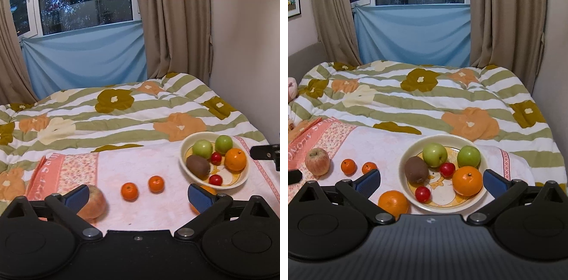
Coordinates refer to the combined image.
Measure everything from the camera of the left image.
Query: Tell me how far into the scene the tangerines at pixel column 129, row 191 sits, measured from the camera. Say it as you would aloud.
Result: thirty-two centimetres
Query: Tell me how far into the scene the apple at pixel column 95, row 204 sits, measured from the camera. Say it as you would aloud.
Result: twenty-seven centimetres
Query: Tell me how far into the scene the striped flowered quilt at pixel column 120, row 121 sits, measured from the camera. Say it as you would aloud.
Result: eighty-seven centimetres
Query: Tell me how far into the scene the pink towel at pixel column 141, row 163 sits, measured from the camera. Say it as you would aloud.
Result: forty-one centimetres
